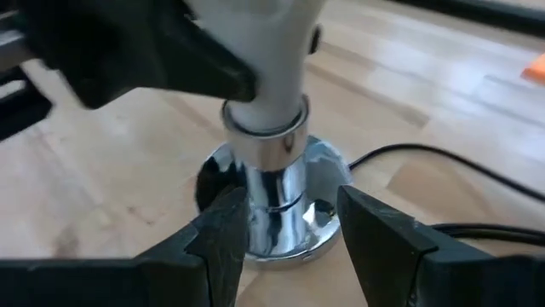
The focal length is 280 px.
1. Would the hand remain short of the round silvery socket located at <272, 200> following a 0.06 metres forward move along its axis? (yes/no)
No.
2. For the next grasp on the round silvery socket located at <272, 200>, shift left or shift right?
Left.
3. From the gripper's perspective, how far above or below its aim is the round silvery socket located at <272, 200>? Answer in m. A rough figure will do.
Down 0.02 metres.
